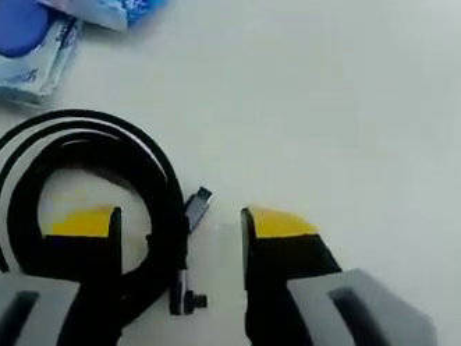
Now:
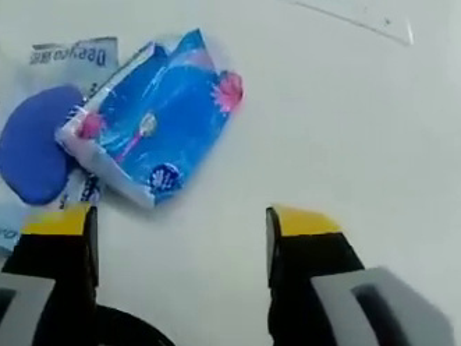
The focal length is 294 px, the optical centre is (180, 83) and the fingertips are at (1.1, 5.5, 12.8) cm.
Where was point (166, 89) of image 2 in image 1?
out of view
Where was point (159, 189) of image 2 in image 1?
[131, 10]
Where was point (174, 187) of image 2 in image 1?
[145, 9]
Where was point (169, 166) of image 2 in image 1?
out of view
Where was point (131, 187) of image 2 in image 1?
[105, 13]
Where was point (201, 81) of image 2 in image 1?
out of view
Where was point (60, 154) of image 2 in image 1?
[41, 10]
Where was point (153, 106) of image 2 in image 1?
out of view
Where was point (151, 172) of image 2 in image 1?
out of view
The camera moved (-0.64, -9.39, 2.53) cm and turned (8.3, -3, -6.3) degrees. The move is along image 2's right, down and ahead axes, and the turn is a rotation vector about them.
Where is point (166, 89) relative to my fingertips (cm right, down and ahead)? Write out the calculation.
Match in image 1: out of view, so can't triangulate
Estimated depth ≈ 22.2 cm
Right of the camera = (x − centre x) × depth ÷ focal length = (166 − 180) × 22.2 ÷ 294 = -1.1 cm
Down from the camera = (y − centre y) × depth ÷ focal length = (89 − 83) × 22.2 ÷ 294 = 0.5 cm
Offset = (right, down, depth) − fingertips = (-1.1, 0.5, 22.2) − (1.1, 5.5, 12.8) = (-2.2, -5.0, 9.4) cm
Between the fingers? no
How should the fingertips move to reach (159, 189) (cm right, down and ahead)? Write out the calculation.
Match in image 1: (131, 10)
Lens distortion: small
Without the rotation = (131, 10) rotated by (-8.3, 3, 6.3) degrees = (153, 50)
Disparity in y = 50 − 189 = -139 px
Pixels from centre = 50 − 83 = -33 px
Depth = (focal length × move down − pixels from centre × move ahead) ÷ disparity = (294 × (-9.39) − (-33) × 2.53) ÷ (-139) = (-2760.66 − (-83.49)) ÷ (-139) = -2677.17 ÷ (-139) = 19.3 cm
Right of the camera ≈ -1.4 cm
Down from the camera ≈ 7.3 cm
Offset = (right, down, depth) − fingertips = (-1.4, 7.3, 19.3) − (1.1, 5.5, 12.8) = (-2.5, 1.8, 6.5) cm
Between the fingers? no
